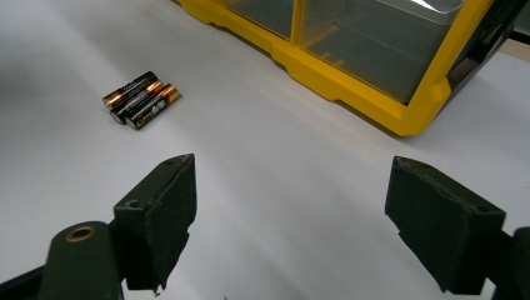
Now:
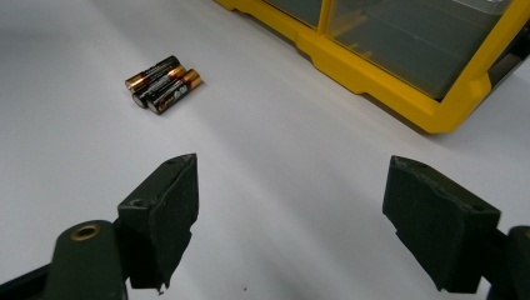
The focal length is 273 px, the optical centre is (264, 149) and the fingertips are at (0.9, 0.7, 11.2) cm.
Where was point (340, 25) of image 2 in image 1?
[312, 36]
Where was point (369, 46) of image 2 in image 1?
[340, 55]
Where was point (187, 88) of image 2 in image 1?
[165, 103]
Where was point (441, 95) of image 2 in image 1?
[408, 99]
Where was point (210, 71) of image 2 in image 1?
[187, 85]
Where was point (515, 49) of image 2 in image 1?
[471, 54]
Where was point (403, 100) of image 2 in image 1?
[373, 105]
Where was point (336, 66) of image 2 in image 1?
[311, 75]
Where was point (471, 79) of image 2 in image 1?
[432, 83]
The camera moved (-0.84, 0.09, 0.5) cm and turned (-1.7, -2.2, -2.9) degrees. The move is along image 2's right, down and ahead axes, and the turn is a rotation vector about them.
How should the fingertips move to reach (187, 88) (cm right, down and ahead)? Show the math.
Same point in image 1: (165, 103)
Lens distortion: small
Corrected for the turn = (165, 103) rotated by (1.7, 2.2, 2.9) degrees = (179, 91)
Shift in x = 179 - 187 = -8 px, too small to triangulate
Depth by eye ≈ 23.1 cm
Right of the camera = (x - centre x) × depth / focal length = (187 - 264) × 23.1 / 273 = -6.5 cm
Down from the camera = (y - centre y) × depth / focal length = (88 - 149) × 23.1 / 273 = -5.2 cm
Offset = (right, down, depth) - fingertips = (-6.5, -5.2, 23.1) - (0.9, 0.7, 11.2) = (-7.4, -5.9, 11.9) cm
Would closing now pinch that exact spot? no
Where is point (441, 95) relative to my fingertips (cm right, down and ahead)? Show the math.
Same point in image 1: (408, 99)
Lens distortion: small
Corrected for the turn = (408, 99) rotated by (1.7, 2.2, 2.9) degrees = (425, 97)
Shift in x = 425 - 441 = -16 px
Pixels from centre = 425 - 264 = 161 px
Depth = (focal length × move right - pixels from centre × move ahead) / shift = (273 × (-0.84) - 161 × 0.5) / (-16) = (-229.32 - 80.5) / (-16) = -309.82 / (-16) = 19.4 cm
Right of the camera = (x - centre x) × depth / focal length = (441 - 264) × 19.4 / 273 = 12.6 cm
Down from the camera = (y - centre y) × depth / focal length = (95 - 149) × 19.4 / 273 = -3.8 cm
Offset = (right, down, depth) - fingertips = (12.6, -3.8, 19.4) - (0.9, 0.7, 11.2) = (11.7, -4.5, 8.2) cm
Would closing now pinch that exact spot? no
